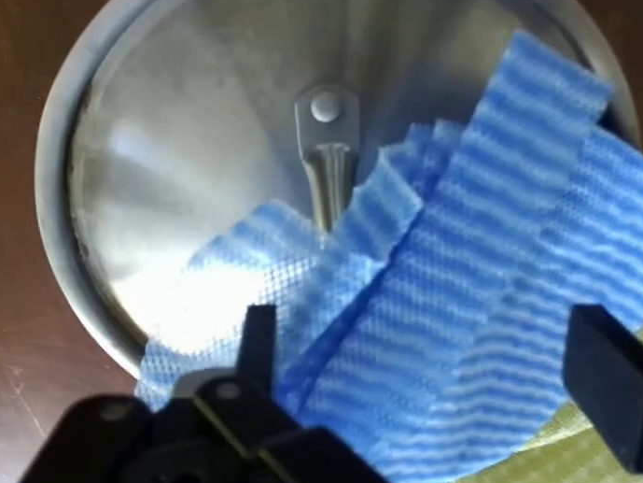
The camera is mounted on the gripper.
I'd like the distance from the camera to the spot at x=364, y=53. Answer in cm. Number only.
19.4
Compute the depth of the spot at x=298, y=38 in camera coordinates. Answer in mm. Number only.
193
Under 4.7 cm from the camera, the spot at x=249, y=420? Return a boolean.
False
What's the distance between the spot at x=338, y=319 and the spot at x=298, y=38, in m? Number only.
0.080
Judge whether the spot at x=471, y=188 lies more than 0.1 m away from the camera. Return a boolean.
True
